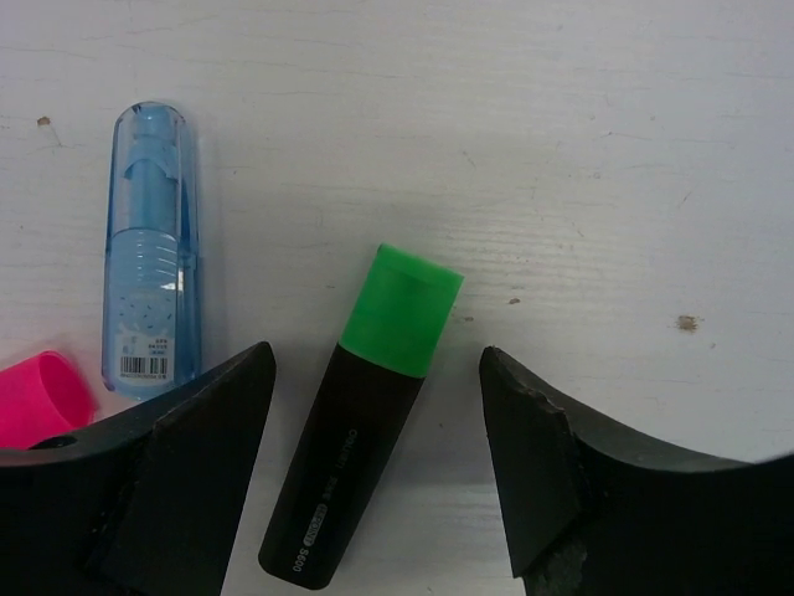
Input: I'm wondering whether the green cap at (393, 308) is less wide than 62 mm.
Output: yes
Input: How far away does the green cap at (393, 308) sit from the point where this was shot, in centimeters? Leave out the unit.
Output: 13.5
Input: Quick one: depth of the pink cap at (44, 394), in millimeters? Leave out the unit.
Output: 134
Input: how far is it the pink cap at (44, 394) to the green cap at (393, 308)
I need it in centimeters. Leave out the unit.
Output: 10.1
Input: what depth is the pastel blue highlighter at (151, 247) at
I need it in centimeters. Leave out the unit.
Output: 13.5
